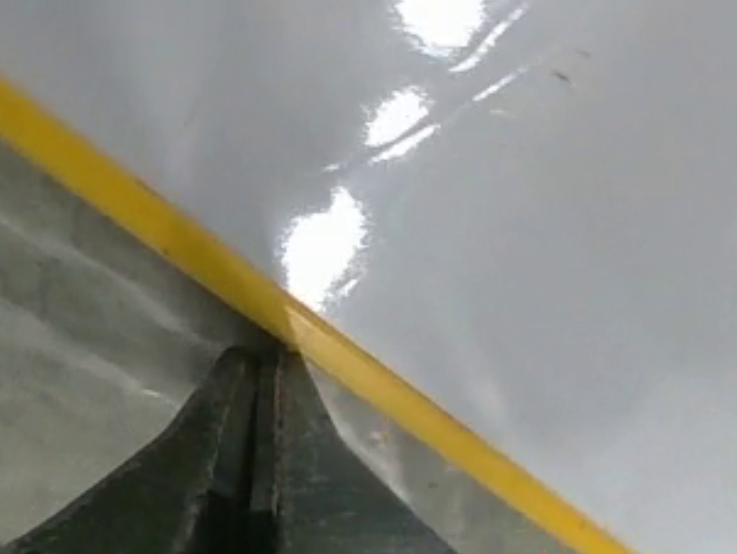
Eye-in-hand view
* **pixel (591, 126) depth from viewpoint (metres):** 0.14
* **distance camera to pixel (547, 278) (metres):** 0.15
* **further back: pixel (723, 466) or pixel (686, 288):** pixel (723, 466)
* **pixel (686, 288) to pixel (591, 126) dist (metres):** 0.03
